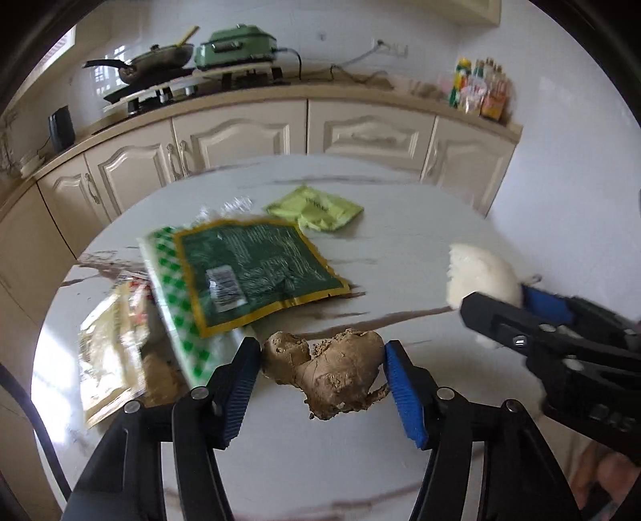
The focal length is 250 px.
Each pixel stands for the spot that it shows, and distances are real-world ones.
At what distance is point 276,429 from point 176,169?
78.1 cm

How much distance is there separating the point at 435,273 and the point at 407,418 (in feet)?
0.508

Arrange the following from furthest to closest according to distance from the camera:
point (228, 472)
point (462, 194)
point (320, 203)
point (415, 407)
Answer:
point (462, 194), point (320, 203), point (228, 472), point (415, 407)

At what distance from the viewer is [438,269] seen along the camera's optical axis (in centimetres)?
20.7

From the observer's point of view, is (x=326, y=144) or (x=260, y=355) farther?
(x=326, y=144)

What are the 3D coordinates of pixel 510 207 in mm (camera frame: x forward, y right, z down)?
(749, 748, -287)

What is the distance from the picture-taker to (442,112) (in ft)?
1.855

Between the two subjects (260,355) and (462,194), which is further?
(462,194)

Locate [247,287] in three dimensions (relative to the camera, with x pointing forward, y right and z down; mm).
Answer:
(163, -50, 5)

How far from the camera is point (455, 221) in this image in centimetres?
26.4

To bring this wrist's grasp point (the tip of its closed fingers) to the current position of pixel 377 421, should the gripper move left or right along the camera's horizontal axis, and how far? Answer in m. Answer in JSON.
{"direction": "right", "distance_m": 0.032}

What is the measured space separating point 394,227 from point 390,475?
0.715 ft

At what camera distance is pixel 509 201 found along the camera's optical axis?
29.42 inches

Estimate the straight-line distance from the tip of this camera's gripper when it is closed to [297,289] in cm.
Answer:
5.4

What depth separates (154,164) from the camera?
0.585 meters

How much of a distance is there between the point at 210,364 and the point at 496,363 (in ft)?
0.650

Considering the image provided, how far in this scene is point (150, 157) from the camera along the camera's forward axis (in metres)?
0.564

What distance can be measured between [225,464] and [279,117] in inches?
28.03

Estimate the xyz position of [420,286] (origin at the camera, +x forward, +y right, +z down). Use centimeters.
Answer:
(19.3, 8.1, 0.5)

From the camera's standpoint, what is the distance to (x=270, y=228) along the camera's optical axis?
210 millimetres

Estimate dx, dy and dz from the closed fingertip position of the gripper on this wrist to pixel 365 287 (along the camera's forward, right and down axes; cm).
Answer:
(5.9, 3.4, -2.9)

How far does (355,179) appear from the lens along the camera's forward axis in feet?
1.026

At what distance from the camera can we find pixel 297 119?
57.4cm

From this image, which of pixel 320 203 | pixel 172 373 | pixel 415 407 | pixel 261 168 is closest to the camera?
pixel 415 407

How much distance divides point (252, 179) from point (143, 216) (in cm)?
15.2

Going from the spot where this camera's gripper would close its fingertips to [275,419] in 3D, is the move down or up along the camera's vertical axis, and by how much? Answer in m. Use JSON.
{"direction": "down", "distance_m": 0.044}
